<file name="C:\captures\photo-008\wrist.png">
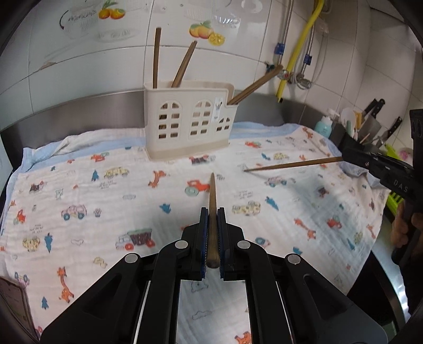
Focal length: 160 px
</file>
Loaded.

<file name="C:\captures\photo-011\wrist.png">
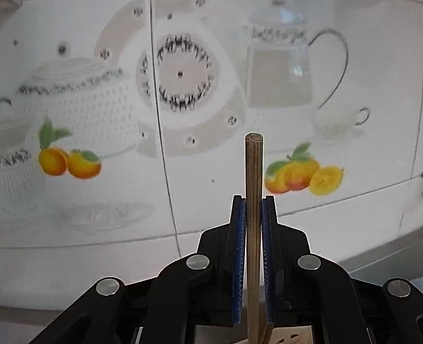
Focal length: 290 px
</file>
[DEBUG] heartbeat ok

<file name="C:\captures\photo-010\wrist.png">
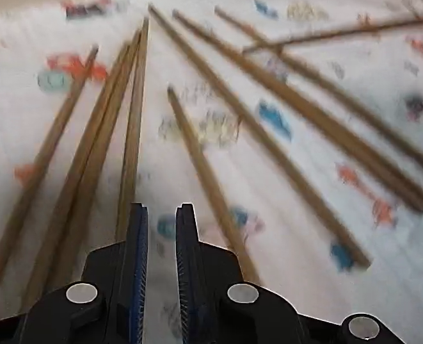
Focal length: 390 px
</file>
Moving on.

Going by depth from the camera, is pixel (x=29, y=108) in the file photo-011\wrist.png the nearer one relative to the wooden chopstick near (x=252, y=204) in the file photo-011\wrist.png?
No.
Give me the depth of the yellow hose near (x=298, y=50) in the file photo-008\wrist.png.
14.8 inches.
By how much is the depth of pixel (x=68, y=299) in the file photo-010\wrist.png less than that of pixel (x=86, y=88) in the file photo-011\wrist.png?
6.1 inches.
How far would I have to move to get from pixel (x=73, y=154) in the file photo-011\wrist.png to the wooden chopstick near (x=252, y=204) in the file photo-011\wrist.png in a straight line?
8.1 inches.
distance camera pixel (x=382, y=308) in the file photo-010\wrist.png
7.4 inches.
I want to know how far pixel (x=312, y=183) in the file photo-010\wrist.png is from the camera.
9.0 inches.
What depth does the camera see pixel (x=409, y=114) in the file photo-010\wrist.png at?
12.0 inches.
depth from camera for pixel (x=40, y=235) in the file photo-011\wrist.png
11.1 inches.
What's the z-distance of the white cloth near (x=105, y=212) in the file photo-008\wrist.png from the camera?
7.8 inches.
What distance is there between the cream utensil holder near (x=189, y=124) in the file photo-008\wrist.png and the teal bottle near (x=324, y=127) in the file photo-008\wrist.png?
19.8 inches.
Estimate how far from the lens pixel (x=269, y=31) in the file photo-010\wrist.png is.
12.6 inches.
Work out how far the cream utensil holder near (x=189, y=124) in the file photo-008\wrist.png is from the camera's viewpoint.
11.5 inches.
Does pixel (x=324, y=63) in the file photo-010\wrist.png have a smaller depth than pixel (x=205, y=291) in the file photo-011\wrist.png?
No.
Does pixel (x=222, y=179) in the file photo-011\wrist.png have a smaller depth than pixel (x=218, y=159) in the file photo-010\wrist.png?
No.
